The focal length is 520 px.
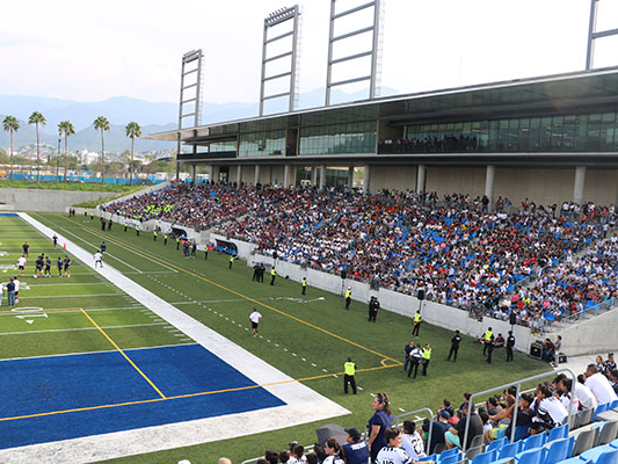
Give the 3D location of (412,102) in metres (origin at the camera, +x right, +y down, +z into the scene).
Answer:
(7.38, -9.26, 37.40)

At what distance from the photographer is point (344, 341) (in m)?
21.5

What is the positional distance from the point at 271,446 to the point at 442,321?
15170mm

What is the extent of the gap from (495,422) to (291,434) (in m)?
5.00

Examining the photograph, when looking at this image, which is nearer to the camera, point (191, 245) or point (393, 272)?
point (393, 272)

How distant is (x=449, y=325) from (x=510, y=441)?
53.4 feet

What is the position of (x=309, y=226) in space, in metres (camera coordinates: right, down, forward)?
(0.00, -0.43, 42.56)

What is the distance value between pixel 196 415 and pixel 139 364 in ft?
14.9

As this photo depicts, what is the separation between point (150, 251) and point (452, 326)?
93.0 feet

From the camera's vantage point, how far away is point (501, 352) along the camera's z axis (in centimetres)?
2175

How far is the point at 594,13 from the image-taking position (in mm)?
29909

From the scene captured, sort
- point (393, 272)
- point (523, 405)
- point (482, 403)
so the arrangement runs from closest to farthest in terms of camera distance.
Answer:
point (523, 405)
point (482, 403)
point (393, 272)

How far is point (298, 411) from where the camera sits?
46.6 feet

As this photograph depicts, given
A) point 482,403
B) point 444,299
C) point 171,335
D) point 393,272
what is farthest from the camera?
point 393,272

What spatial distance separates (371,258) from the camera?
107 ft

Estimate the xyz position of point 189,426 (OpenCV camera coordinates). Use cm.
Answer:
(-296, 480, 1288)

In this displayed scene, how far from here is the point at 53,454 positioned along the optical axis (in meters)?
11.1

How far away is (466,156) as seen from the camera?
1514 inches

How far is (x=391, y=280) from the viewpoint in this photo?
29.3 meters

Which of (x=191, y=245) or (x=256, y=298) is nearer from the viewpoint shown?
(x=256, y=298)

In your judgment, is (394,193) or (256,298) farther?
(394,193)

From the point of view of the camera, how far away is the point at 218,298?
28025 millimetres

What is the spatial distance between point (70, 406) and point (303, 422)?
6.06m
